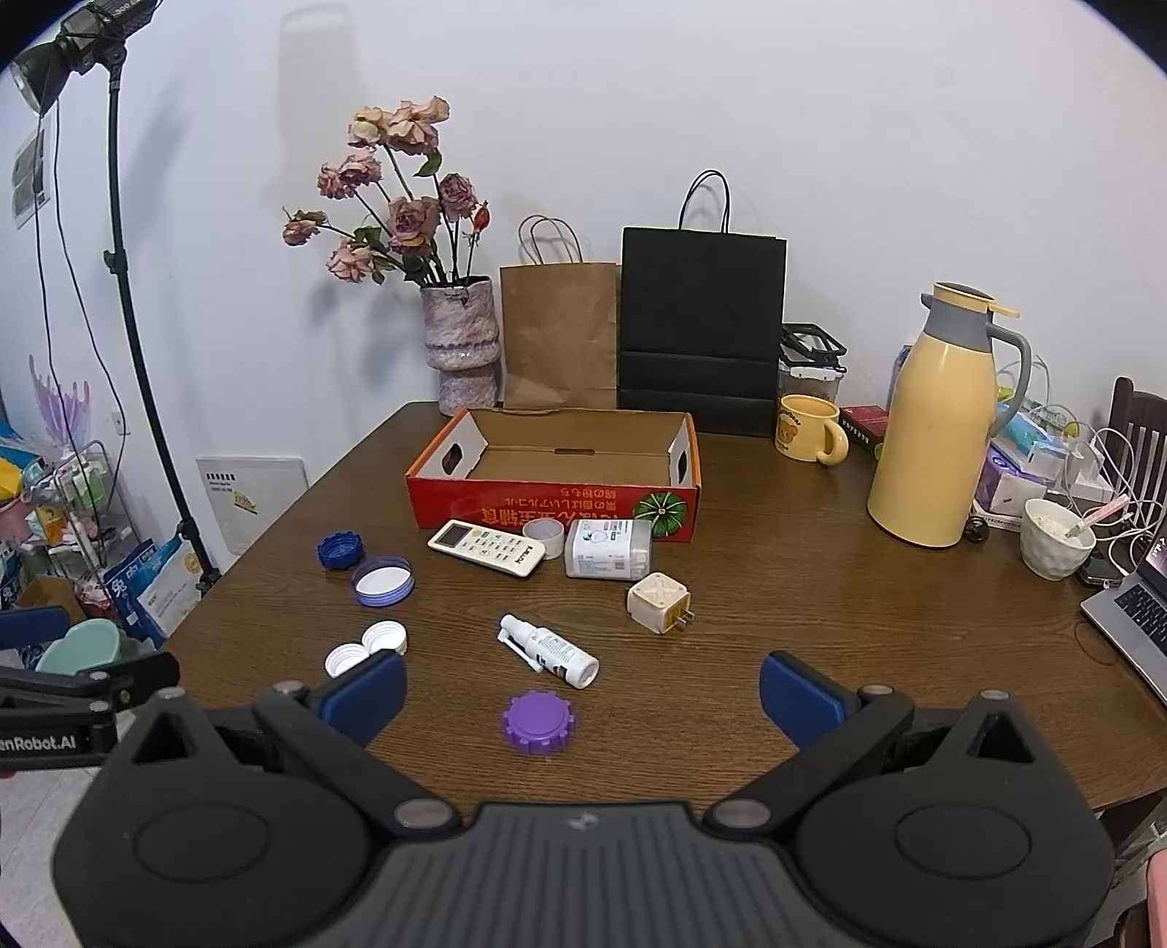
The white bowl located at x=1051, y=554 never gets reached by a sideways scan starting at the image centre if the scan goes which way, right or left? Left.
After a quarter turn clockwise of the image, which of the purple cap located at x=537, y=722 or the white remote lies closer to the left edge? The purple cap.
